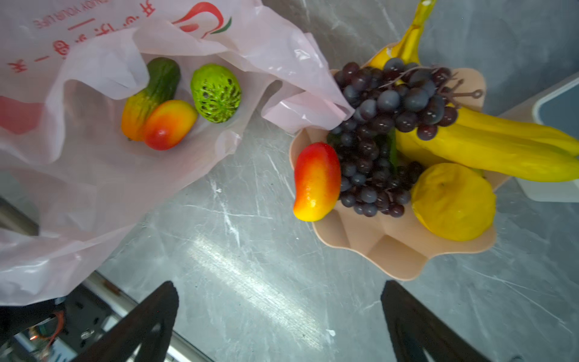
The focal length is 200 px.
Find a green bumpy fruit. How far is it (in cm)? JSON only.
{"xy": [216, 92], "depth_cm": 26.5}
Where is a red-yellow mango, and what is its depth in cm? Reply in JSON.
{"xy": [169, 124], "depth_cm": 28.6}
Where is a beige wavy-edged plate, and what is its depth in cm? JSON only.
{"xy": [391, 250], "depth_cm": 24.5}
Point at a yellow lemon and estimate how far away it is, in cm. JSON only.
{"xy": [454, 202], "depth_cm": 19.9}
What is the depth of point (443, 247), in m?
0.234
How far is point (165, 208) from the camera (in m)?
0.316
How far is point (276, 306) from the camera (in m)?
0.292
